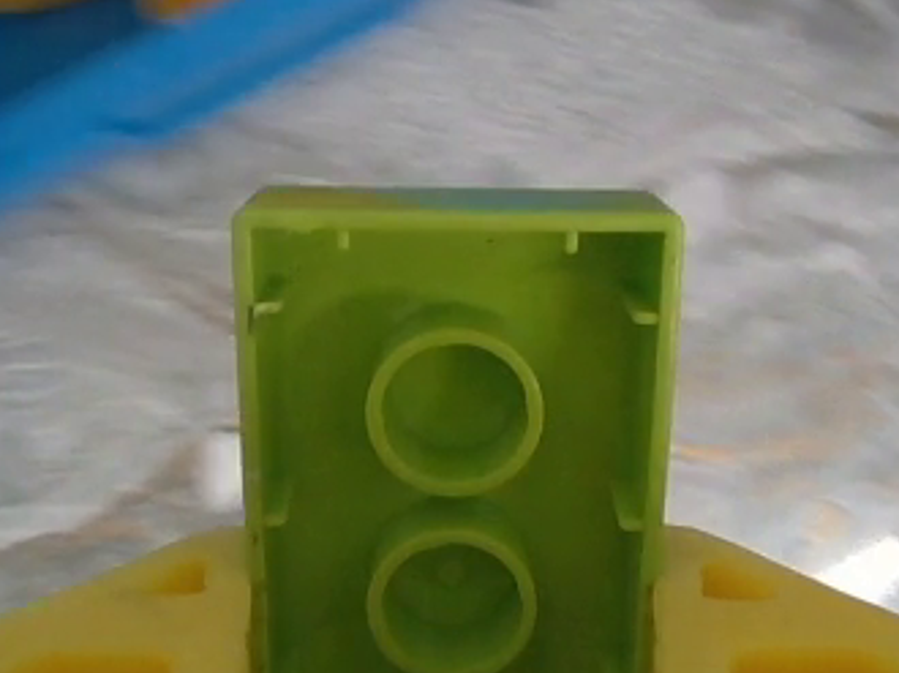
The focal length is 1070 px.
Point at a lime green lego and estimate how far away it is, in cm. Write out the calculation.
Position in the image: (459, 355)
Edges: (249, 517), (660, 517)
Size in pixels = 660 - 249 = 411 px
Real size ≈ 3.1 cm
Depth = focal length * real size / size in pixels = 1070 * 3.1 / 411 = 8.1 cm
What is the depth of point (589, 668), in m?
0.09
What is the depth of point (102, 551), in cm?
26.0
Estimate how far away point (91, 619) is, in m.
0.07
